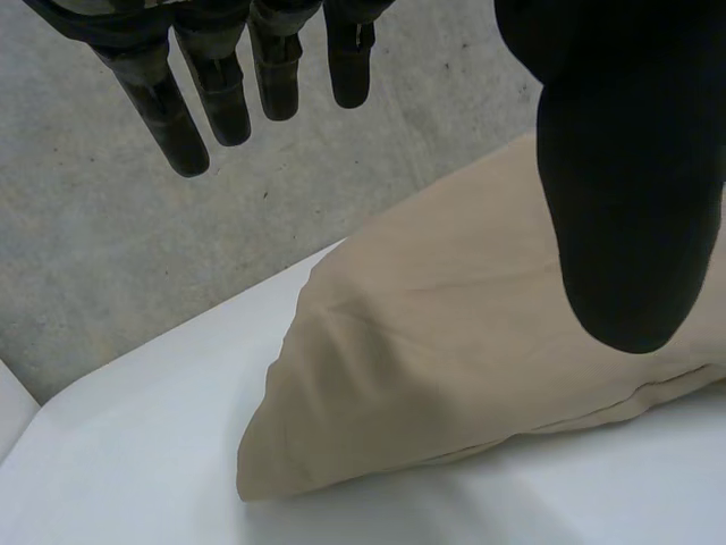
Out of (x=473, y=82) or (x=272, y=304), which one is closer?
(x=272, y=304)

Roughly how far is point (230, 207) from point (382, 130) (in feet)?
0.757

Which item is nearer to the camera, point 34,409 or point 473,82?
point 34,409

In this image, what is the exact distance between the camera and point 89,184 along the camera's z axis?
50.8cm

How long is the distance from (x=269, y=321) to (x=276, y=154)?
231mm

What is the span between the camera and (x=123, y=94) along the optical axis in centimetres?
50.0

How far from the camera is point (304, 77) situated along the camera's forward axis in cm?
56.3

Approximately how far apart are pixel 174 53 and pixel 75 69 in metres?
0.104

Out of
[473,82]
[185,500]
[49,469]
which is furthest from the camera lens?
[473,82]

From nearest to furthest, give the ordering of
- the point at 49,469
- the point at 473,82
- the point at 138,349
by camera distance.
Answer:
the point at 49,469 → the point at 138,349 → the point at 473,82

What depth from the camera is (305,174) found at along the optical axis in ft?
1.936

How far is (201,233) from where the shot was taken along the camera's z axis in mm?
561

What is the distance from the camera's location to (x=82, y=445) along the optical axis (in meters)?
0.384

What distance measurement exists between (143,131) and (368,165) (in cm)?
28.2

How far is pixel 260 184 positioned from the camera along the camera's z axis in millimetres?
573

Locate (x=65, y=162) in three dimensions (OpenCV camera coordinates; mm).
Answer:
(-336, -127, 495)

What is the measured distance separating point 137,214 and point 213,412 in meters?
0.300

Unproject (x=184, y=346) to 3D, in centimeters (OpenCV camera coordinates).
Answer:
(-20.0, 7.8, 49.4)

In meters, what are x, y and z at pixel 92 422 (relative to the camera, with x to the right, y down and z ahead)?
(-0.256, 0.138, 0.417)

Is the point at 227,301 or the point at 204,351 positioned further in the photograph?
the point at 227,301

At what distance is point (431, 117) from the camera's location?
633mm

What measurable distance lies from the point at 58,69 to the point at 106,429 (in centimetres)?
38.2

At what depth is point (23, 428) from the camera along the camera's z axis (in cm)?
47.3
